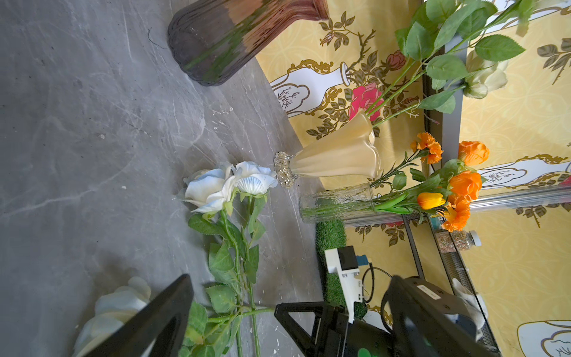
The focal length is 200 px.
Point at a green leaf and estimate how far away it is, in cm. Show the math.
Location: (496, 47)
Edges: (495, 34), (502, 60)
Size in pixels = √((502 - 495)² + (60 - 34)²) = 27 px
True size ≈ 3.6 cm
Depth = focal length · true size / size in pixels = 200 · 3.6 / 27 = 26.7 cm
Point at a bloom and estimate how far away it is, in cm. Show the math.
Location: (473, 150)
Edges: (474, 141), (474, 164)
Size in pixels = 164 - 141 = 23 px
True size ≈ 5.5 cm
Depth = focal length · true size / size in pixels = 200 · 5.5 / 23 = 47.8 cm
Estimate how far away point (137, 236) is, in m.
0.202
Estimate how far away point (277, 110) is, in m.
0.580
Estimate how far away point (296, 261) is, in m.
0.484
